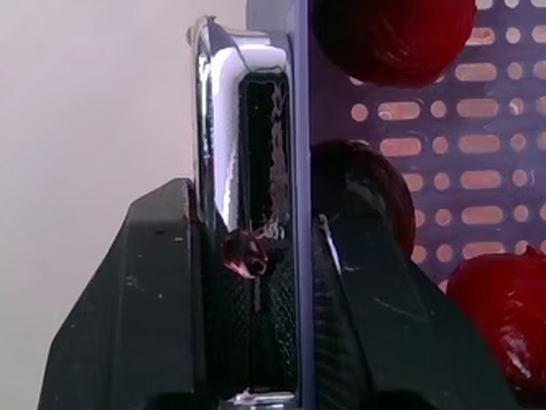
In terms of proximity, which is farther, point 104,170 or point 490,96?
point 104,170

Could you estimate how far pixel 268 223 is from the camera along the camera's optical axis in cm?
7.5

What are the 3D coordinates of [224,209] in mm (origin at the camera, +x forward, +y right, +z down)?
(74, -6, 1)

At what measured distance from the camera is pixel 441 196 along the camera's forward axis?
0.478 ft

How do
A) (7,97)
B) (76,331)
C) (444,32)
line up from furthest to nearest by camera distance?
(7,97), (444,32), (76,331)

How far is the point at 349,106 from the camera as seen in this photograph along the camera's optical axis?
13.5 centimetres

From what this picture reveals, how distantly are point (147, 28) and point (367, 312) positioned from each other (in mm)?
190

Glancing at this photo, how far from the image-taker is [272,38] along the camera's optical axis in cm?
7.4

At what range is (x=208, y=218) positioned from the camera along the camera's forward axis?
0.075m

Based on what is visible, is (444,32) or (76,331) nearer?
(76,331)

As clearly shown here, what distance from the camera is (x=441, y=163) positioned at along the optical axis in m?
0.146

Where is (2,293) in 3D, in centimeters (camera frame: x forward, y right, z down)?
(21.8, -9.4, 3.1)

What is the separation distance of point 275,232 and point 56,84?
0.175 meters

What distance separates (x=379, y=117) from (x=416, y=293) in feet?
0.252

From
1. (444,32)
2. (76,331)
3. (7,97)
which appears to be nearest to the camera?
(76,331)

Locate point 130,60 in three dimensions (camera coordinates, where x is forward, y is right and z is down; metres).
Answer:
(0.229, -0.052, -0.053)

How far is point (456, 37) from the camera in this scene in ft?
0.415

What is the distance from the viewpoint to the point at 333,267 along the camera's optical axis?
7.1 centimetres

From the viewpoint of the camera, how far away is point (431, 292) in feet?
0.225

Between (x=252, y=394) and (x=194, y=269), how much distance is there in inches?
0.65
